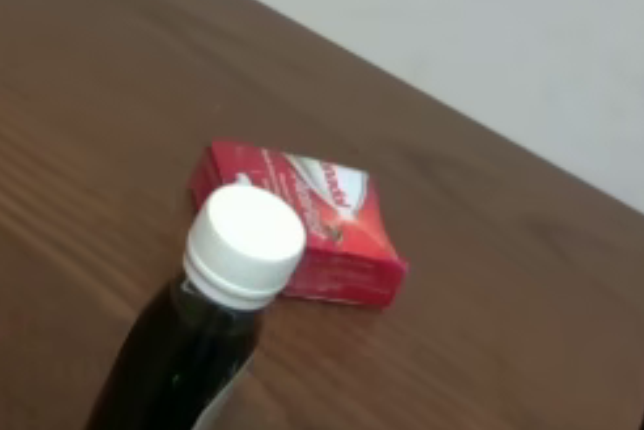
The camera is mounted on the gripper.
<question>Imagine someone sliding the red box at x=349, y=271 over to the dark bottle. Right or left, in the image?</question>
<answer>left</answer>
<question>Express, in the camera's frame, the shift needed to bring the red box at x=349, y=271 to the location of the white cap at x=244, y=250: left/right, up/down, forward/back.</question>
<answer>5.1 cm left, 3.4 cm up and 16.0 cm back</answer>
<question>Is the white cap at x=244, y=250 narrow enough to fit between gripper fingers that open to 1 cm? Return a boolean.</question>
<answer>false</answer>
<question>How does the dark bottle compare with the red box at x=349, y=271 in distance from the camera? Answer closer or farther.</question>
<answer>closer</answer>
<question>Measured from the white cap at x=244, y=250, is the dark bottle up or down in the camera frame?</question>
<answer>down</answer>
